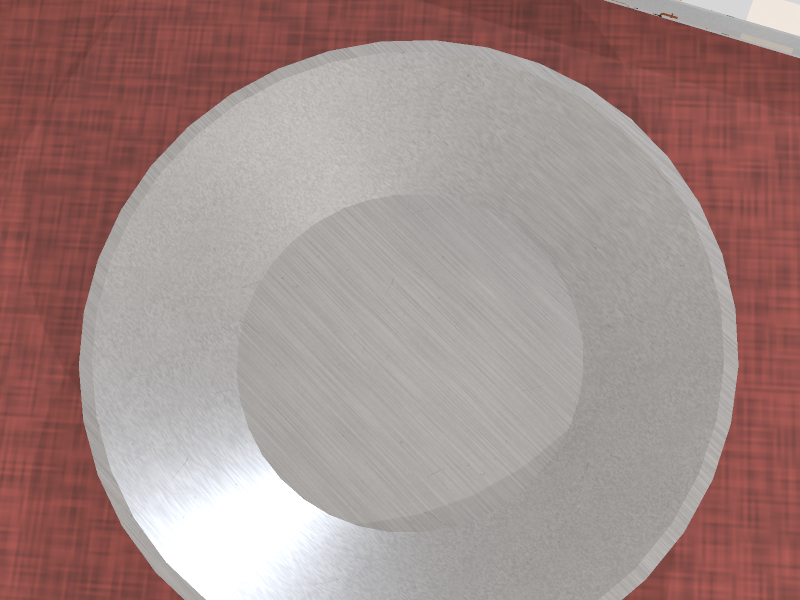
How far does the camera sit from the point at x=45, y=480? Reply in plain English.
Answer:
From where the picture was taken, the point at x=45, y=480 is about 30.1 cm away.
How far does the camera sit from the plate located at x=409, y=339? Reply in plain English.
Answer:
From where the picture was taken, the plate located at x=409, y=339 is about 29.8 cm away.
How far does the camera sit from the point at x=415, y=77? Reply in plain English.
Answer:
From where the picture was taken, the point at x=415, y=77 is about 30.1 cm away.
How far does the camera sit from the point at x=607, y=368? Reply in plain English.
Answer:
From where the picture was taken, the point at x=607, y=368 is about 28.9 cm away.
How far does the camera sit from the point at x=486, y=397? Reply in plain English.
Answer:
From where the picture was taken, the point at x=486, y=397 is about 29.3 cm away.
